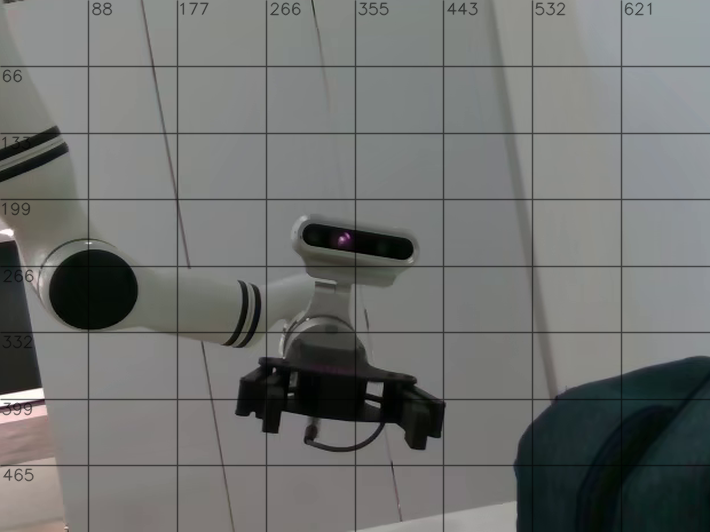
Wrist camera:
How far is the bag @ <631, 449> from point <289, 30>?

136.4cm

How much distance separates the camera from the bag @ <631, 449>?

30.2cm

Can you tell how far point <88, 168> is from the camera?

156.2cm

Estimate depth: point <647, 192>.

90.2cm

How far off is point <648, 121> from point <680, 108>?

7.5cm

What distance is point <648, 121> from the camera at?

86.3cm

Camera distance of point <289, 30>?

150.5cm

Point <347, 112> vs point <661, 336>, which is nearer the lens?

point <661, 336>

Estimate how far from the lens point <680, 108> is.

78.7cm

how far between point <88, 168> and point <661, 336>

122.1cm

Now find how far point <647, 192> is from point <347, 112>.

75.9cm

